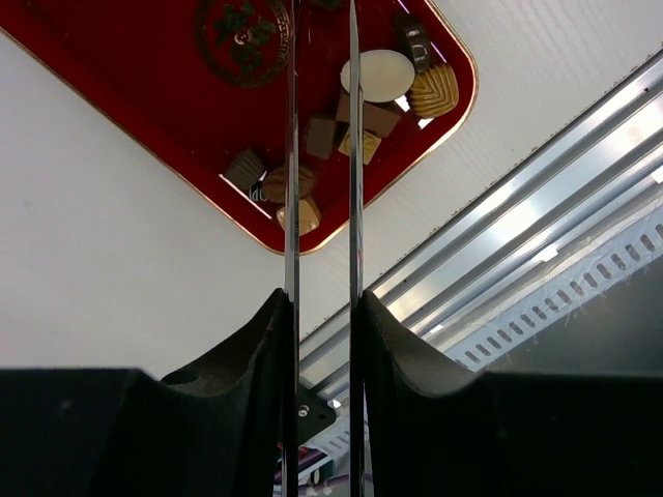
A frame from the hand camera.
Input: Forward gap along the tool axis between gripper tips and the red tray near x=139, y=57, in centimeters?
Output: Approximately 15.3 centimeters.
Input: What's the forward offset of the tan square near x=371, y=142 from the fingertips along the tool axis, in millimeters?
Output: 119 millimeters along the approach axis.
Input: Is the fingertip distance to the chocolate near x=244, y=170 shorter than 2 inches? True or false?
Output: False.
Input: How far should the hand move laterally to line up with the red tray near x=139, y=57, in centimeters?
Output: My estimate is 10.6 centimeters to the left.
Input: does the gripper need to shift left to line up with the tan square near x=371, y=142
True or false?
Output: False.
